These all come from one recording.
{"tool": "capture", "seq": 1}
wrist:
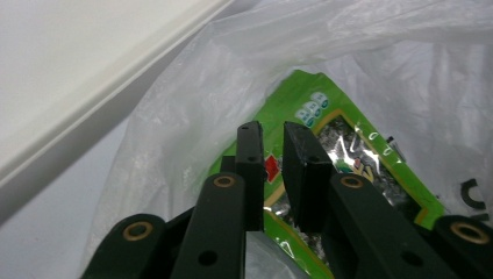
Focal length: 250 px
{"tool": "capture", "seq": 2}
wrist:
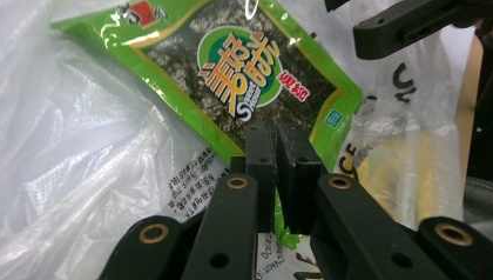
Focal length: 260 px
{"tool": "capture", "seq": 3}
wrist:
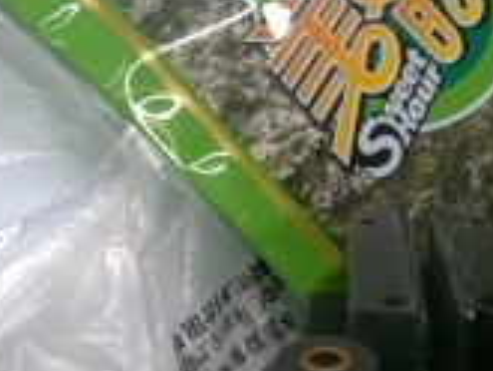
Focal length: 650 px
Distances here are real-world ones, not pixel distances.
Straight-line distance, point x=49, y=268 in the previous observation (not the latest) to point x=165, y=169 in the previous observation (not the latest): 52 mm.
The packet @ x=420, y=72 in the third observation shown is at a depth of 120 mm.
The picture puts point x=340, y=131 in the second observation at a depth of 152 mm.
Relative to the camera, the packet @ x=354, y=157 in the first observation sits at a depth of 161 mm.
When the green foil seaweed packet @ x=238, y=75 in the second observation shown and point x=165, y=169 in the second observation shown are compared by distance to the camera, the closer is point x=165, y=169 in the second observation shown.
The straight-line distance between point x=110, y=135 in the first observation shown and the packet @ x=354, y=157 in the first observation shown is 144 mm.
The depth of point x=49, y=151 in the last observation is 121 mm.
